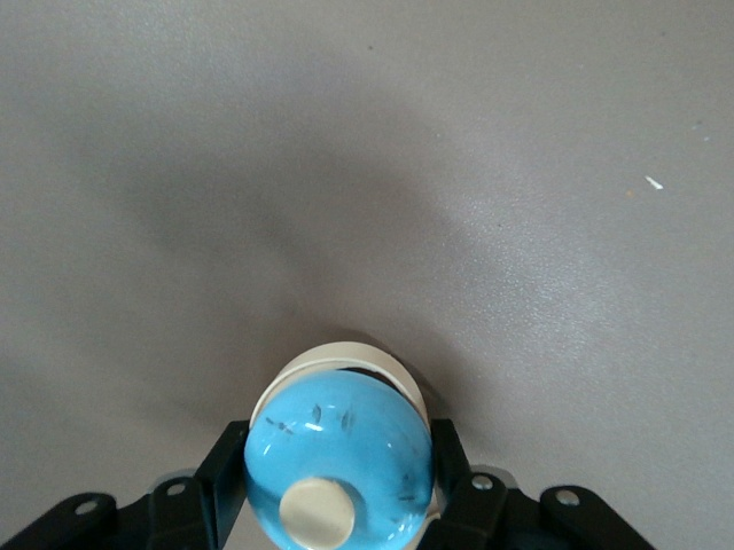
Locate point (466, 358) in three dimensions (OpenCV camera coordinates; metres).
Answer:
(0.034, 0.029, 0.157)

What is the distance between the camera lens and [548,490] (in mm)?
107

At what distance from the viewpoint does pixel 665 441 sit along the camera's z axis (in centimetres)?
15.7

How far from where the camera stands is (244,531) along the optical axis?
0.557 ft

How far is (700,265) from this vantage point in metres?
0.148

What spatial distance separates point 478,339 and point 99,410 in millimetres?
144

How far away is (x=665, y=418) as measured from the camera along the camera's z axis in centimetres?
15.6

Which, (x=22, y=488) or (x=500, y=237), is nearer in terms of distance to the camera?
(x=500, y=237)

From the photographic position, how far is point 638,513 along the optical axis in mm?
161

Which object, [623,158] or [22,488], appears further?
[22,488]

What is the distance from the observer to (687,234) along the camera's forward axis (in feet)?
0.483

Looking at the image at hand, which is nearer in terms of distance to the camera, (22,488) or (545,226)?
(545,226)

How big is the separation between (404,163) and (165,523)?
0.120 m

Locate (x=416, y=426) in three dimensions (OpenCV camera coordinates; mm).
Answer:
(14, 44, 130)

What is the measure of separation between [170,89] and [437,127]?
0.091 metres

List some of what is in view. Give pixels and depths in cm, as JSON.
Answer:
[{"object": "bell", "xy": [338, 460], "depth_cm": 11.7}]

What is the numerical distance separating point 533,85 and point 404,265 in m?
0.072

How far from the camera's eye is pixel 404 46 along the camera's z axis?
0.473 feet
